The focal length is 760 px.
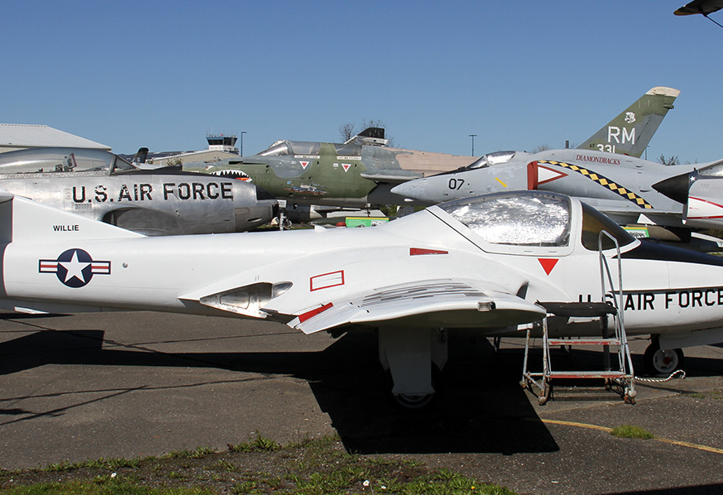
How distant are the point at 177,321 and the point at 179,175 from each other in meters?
4.32

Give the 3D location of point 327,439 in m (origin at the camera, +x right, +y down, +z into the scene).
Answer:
(-0.29, 1.67, 6.64)

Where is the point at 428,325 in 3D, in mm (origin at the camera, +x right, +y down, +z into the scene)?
(601, 701, 6838)

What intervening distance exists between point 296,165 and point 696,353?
15828 mm

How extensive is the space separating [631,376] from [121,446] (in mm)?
4818

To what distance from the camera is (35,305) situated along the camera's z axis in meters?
8.92

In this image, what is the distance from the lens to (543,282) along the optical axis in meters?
8.10

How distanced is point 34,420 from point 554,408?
495cm

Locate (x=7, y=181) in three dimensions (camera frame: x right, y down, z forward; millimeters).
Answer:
(-6997, -1303, 15240)

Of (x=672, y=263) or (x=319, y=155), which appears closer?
(x=672, y=263)

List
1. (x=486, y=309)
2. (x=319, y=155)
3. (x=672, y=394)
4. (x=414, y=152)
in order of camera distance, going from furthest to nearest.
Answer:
(x=414, y=152)
(x=319, y=155)
(x=672, y=394)
(x=486, y=309)

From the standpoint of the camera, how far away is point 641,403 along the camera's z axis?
300 inches

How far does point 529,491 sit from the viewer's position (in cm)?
535

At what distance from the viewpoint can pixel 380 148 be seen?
84.6ft

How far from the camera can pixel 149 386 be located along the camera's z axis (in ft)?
27.8

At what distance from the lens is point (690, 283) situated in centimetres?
825

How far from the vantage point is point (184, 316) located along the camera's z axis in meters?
13.5

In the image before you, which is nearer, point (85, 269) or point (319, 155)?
point (85, 269)

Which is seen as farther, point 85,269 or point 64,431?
point 85,269

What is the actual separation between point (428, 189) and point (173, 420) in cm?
1389

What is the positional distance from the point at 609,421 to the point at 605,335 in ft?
5.61

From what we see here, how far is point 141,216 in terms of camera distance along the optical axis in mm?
15218

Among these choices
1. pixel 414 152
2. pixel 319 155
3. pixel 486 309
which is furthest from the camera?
pixel 414 152
